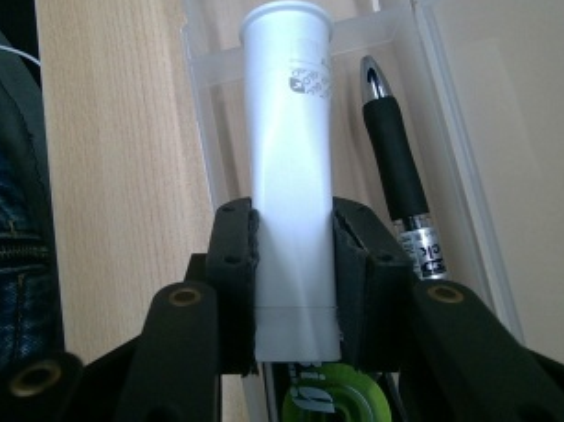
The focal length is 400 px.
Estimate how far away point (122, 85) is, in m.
0.151
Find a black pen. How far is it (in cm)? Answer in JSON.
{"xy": [401, 184], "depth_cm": 12.5}
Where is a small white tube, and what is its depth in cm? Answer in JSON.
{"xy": [285, 28], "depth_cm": 9.7}
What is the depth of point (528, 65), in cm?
13.3
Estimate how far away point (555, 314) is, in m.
0.124
